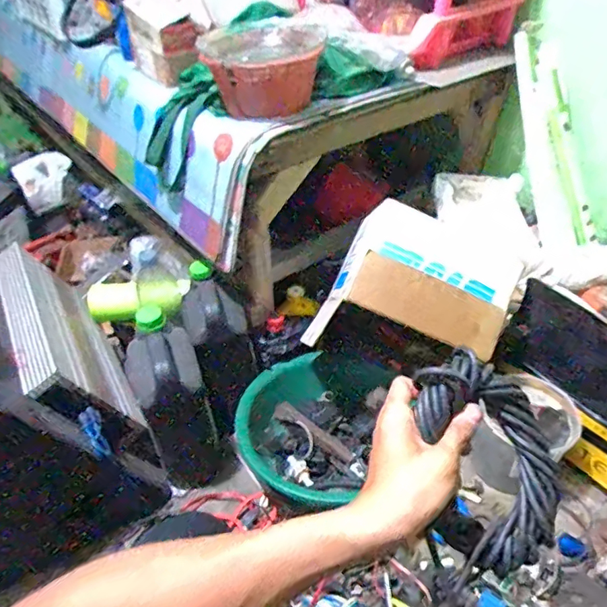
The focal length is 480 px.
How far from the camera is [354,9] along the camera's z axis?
1.031 meters

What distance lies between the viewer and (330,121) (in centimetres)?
82.8

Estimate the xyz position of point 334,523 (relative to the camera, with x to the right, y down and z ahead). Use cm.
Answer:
(2.2, 15.8, 34.5)

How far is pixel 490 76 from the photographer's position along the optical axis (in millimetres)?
986

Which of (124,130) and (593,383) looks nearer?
(593,383)

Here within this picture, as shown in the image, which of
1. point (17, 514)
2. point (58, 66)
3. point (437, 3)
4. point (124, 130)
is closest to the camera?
point (17, 514)

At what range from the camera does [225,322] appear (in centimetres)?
90.4

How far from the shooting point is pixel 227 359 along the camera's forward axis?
927mm

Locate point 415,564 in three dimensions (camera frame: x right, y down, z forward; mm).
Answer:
(182, 423, 777)

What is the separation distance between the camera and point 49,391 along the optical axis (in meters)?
0.720

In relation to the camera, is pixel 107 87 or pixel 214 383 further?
pixel 107 87

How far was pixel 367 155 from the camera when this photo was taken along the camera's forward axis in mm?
946

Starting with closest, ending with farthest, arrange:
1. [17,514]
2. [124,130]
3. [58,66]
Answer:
1. [17,514]
2. [124,130]
3. [58,66]

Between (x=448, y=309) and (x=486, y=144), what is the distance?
20.55 inches

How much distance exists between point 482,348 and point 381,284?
0.655 feet

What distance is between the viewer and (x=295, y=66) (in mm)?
726

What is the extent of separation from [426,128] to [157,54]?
21.76 inches

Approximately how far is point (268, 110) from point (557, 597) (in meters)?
0.905

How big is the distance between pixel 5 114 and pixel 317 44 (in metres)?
1.527

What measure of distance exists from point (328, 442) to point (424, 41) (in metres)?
0.769

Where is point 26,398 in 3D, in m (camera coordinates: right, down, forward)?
(-0.403, 0.138, 0.697)

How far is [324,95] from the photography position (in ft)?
2.647

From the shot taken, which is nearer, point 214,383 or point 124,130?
point 214,383
